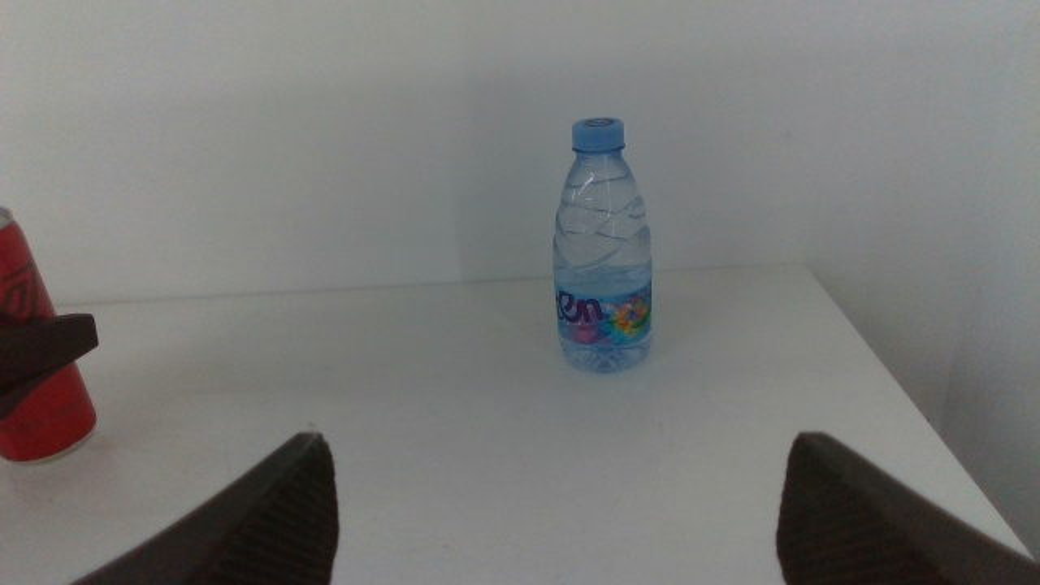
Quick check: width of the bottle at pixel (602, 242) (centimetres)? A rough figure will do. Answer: About 6 cm across.
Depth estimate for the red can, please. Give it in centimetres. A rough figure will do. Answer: About 46 cm from the camera.
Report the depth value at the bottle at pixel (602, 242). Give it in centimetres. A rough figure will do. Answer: Depth: 46 cm.
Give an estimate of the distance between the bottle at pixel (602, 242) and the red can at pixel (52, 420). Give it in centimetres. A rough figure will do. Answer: Just about 36 cm.
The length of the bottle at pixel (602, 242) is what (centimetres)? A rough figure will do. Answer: 17 cm, roughly.
